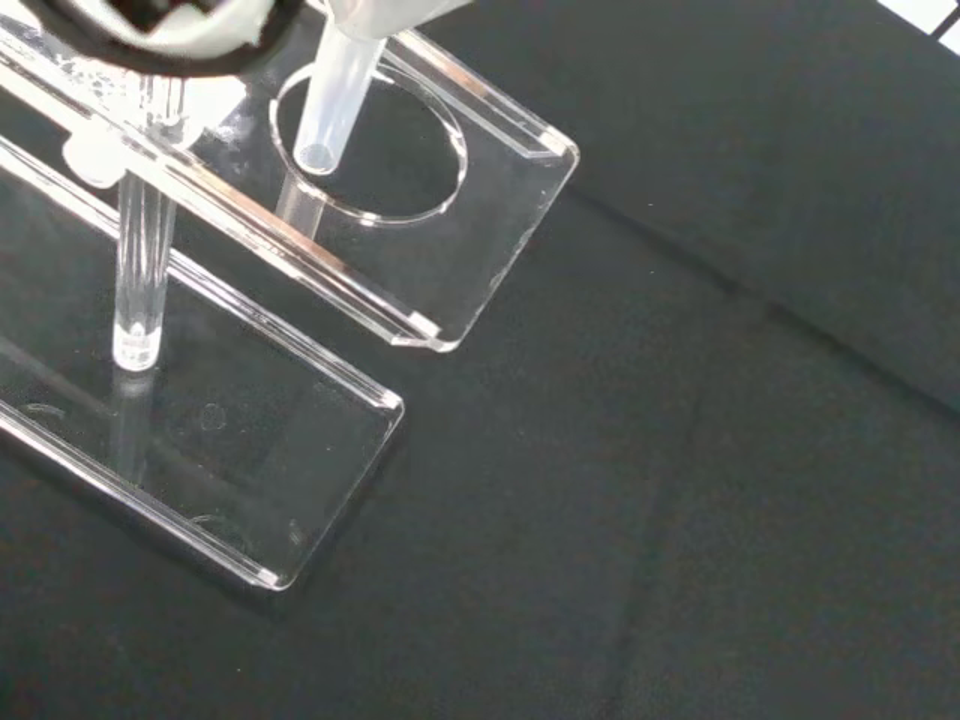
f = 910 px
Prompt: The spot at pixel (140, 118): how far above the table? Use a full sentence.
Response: Relative to the table, the height of the spot at pixel (140, 118) is 181 mm.

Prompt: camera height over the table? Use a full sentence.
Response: The lens's height over the table is 348 mm.

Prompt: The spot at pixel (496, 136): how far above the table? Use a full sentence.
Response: Measured up from the table, the spot at pixel (496, 136) is at 183 mm.

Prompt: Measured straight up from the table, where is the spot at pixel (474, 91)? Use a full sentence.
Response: The spot at pixel (474, 91) is 182 mm above the table.

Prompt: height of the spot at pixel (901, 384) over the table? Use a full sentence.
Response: Relative to the table, the height of the spot at pixel (901, 384) is 0 mm.

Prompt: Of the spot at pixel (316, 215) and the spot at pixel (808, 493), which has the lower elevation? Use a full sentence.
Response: Of the spot at pixel (316, 215) and the spot at pixel (808, 493), the spot at pixel (808, 493) is lower.

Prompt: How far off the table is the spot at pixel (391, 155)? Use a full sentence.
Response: Measured up from the table, the spot at pixel (391, 155) is at 182 mm.

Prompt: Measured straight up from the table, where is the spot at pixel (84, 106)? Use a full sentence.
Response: Relative to the table, the height of the spot at pixel (84, 106) is 179 mm.

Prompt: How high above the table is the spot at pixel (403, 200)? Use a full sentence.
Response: Relative to the table, the height of the spot at pixel (403, 200) is 183 mm.

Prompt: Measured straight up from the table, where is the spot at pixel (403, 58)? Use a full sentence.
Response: Relative to the table, the height of the spot at pixel (403, 58) is 181 mm.

